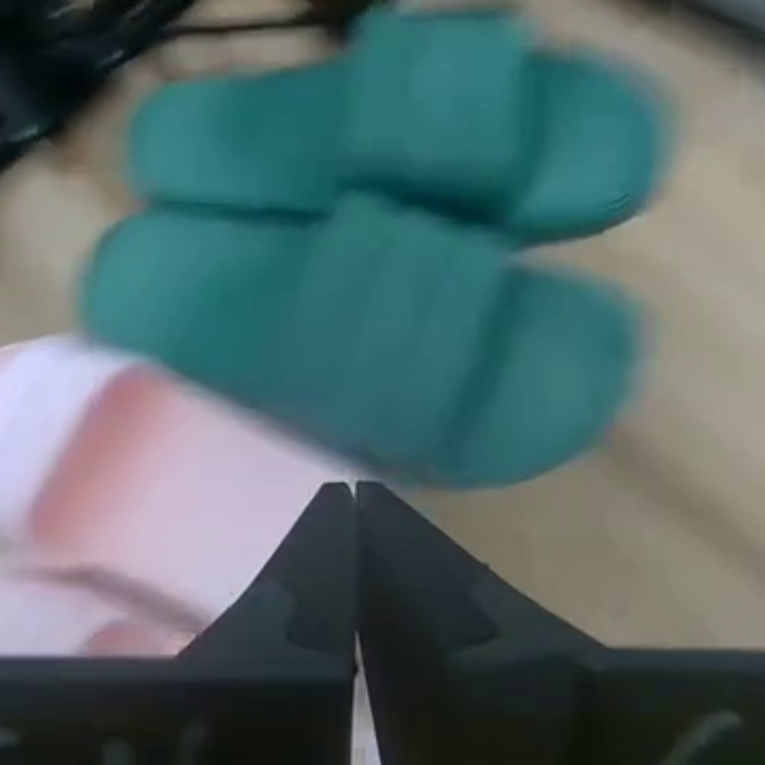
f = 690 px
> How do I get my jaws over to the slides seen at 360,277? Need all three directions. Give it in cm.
right by 1.6 centimeters, then up by 0.1 centimeters, then forward by 17.1 centimeters
